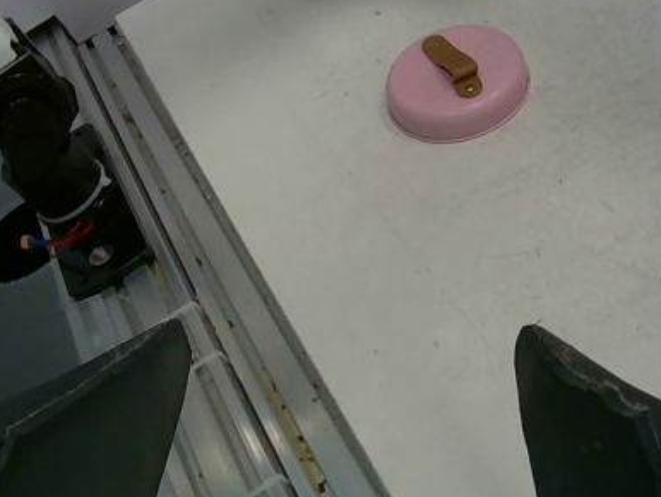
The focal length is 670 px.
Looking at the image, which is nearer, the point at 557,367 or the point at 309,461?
the point at 557,367

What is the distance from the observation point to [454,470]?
1.154 feet

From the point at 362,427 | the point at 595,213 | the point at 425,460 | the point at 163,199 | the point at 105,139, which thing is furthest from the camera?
the point at 105,139

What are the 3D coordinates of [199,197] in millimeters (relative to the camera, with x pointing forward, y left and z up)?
(559, 106, 41)

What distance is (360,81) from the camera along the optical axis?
56.4 cm

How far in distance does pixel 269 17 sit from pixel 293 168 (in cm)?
21.6

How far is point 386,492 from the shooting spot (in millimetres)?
360

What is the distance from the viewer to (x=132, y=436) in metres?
0.12

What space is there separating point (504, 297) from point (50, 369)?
1.070ft

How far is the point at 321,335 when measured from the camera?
432 mm

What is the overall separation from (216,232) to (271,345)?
0.396 ft

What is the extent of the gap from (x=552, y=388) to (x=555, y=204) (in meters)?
0.33

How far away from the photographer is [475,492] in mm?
342

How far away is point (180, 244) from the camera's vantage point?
0.54m

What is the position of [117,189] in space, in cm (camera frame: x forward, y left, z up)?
(57.3, 17.7, 4.9)

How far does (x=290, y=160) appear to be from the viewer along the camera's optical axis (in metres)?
0.54

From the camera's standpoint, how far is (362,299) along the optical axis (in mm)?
437

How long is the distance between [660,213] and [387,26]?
0.998 feet

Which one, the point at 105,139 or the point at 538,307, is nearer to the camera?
the point at 538,307

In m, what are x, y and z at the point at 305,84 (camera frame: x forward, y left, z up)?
(0.587, 0.021, 0.141)

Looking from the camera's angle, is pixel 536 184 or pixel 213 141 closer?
pixel 536 184

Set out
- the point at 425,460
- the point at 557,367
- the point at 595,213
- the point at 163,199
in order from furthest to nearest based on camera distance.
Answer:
the point at 163,199, the point at 595,213, the point at 425,460, the point at 557,367

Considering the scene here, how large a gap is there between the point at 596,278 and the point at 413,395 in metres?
0.13
